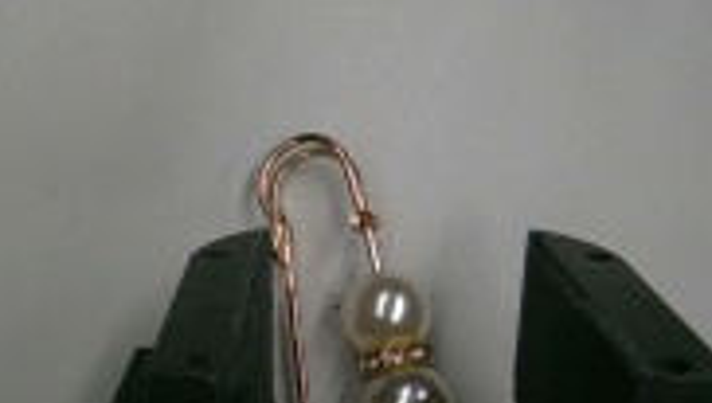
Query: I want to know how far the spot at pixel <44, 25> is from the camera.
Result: ~0.134m.
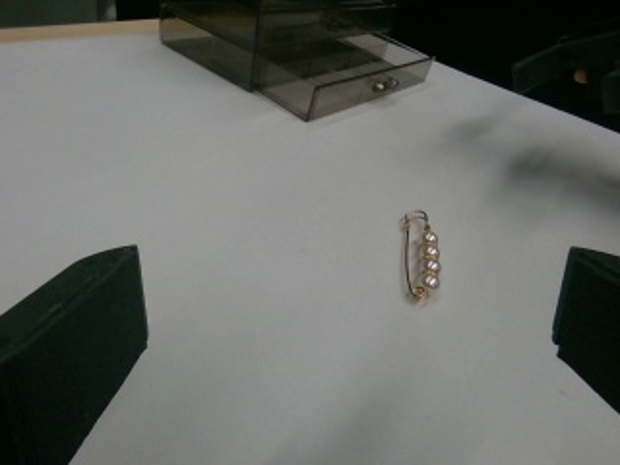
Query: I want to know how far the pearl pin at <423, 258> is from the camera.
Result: ~0.244m.
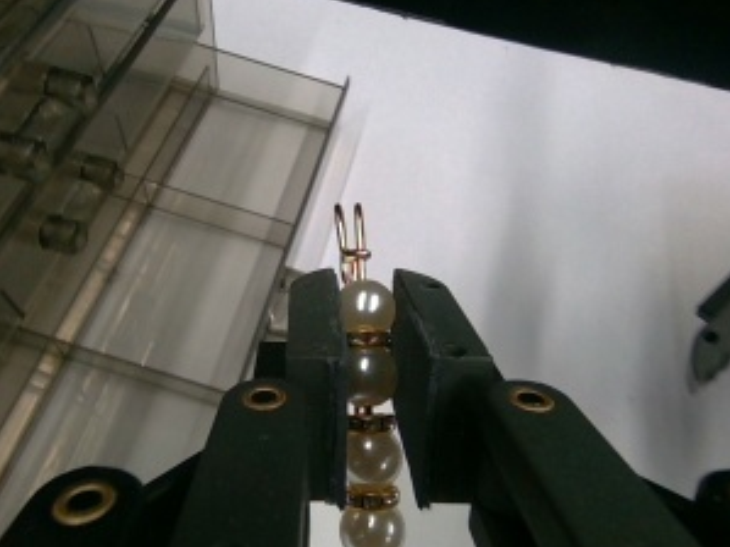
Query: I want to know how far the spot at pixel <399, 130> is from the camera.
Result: ~0.269m.
